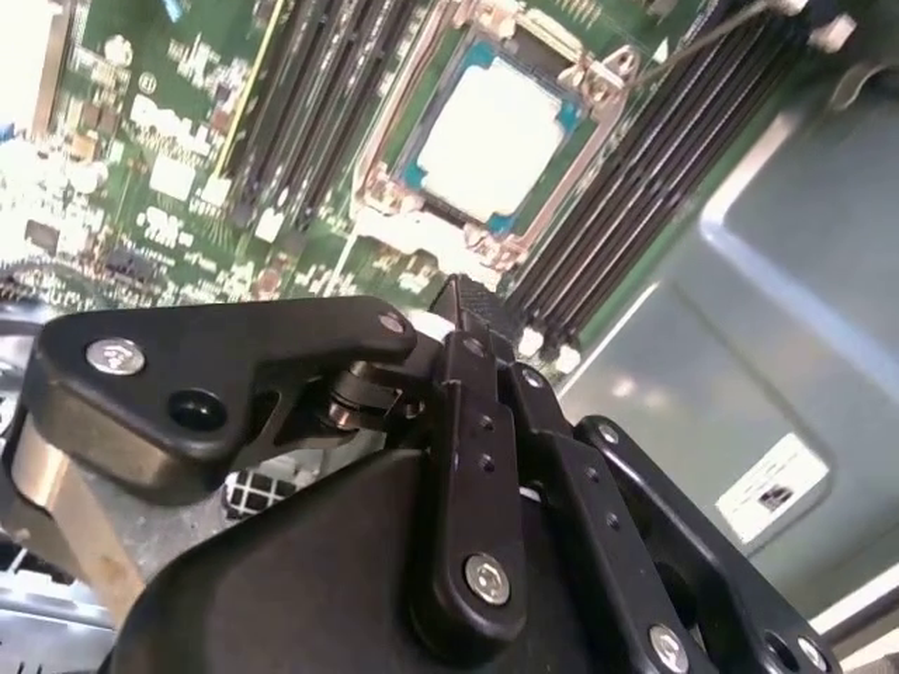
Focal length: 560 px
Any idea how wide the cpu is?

0.042 metres

